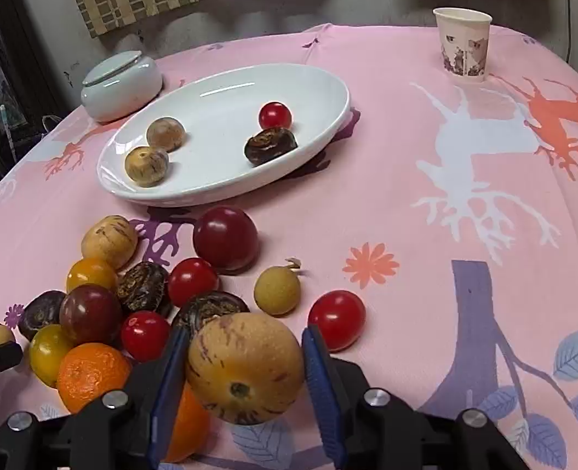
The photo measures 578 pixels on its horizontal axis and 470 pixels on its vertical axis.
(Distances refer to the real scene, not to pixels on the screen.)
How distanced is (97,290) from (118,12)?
44.46 inches

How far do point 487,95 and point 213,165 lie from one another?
30.3cm

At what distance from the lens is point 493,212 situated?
7.97 inches

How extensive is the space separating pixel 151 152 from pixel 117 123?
0.246 m

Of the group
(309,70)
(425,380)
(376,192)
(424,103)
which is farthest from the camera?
(309,70)

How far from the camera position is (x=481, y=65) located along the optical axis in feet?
1.044

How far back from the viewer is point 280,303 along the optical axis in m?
0.176

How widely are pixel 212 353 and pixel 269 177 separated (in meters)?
0.159

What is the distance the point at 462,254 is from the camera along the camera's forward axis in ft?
0.615

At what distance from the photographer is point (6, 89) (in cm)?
100.9

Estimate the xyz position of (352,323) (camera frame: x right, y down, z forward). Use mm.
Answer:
(30, 41, 154)

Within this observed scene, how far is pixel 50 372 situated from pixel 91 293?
58 millimetres

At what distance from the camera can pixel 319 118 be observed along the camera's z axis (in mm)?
307

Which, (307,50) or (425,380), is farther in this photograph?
(307,50)

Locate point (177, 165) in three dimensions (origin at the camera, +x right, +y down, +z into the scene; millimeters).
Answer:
(-106, -68, 307)

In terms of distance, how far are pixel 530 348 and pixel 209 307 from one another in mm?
176

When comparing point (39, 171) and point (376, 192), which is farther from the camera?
point (39, 171)

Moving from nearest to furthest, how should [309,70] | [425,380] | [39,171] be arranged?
[425,380] < [309,70] < [39,171]

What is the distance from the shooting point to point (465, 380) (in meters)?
0.139

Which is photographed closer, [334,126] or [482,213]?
[482,213]

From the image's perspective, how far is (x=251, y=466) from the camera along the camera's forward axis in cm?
13.0

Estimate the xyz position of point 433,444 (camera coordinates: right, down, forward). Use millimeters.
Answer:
(36, 49, 64)

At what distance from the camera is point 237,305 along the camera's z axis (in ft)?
0.563
